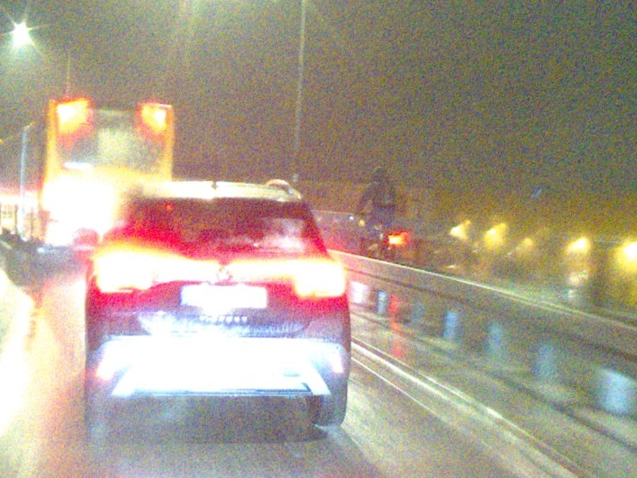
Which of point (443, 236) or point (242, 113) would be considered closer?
point (242, 113)

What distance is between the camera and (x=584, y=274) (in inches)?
644

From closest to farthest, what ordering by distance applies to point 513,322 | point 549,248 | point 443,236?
point 513,322 < point 549,248 < point 443,236

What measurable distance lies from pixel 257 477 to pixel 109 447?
86cm

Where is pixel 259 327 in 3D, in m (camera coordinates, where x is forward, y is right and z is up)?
(7.02, -0.33, -0.47)

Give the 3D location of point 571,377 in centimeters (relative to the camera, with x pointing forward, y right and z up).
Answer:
(996, 197, -103)

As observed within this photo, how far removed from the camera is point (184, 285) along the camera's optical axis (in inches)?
275

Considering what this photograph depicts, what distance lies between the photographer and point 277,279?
7101 millimetres

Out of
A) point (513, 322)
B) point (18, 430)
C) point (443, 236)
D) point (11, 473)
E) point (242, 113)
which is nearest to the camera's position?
point (11, 473)

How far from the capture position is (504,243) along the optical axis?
1865 centimetres

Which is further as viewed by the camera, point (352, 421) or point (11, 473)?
point (352, 421)

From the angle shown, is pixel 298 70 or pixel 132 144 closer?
pixel 298 70

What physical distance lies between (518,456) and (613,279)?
27.7 ft

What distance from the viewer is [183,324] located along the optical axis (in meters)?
7.04

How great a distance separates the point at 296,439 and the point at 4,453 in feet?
5.56

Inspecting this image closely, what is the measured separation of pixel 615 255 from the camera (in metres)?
15.4

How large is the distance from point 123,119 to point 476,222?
7.10 m

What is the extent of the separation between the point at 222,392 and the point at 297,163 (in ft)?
4.34

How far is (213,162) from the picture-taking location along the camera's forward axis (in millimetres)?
7130

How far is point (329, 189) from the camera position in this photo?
23.9ft

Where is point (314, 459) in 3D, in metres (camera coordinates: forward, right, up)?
(7.05, -0.03, -1.18)

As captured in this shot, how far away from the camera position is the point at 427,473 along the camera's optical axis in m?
6.83

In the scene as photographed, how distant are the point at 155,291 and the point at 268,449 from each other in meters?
1.08
